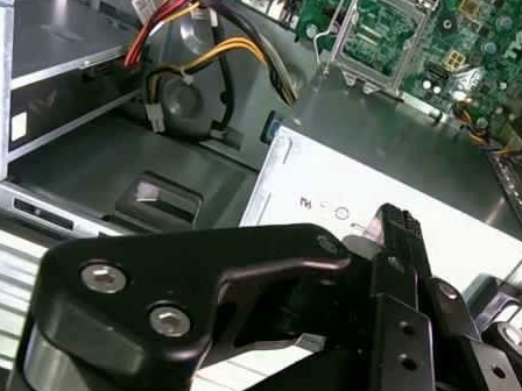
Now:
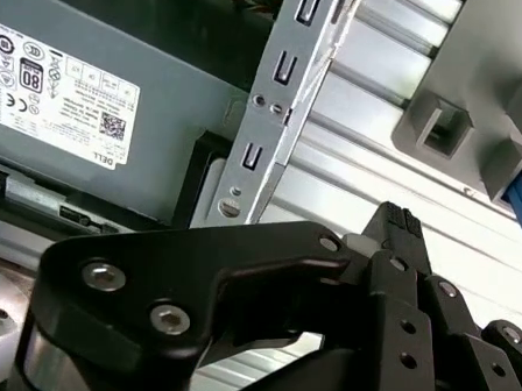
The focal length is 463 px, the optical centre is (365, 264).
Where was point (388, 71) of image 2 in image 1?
out of view
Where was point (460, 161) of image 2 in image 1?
out of view
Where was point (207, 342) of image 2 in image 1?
on the gripper
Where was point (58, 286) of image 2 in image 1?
on the gripper
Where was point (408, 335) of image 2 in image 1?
on the gripper
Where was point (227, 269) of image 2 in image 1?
on the gripper
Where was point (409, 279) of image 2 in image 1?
on the gripper
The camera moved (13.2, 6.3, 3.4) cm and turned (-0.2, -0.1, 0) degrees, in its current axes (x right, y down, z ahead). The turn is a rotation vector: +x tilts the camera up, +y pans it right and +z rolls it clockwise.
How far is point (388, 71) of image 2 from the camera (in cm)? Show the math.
Same point in image 1: out of view, so can't triangulate
Depth by eye ≈ 32.8 cm
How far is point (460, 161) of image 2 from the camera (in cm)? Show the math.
Same point in image 1: out of view, so can't triangulate
Depth by eye ≈ 35.6 cm
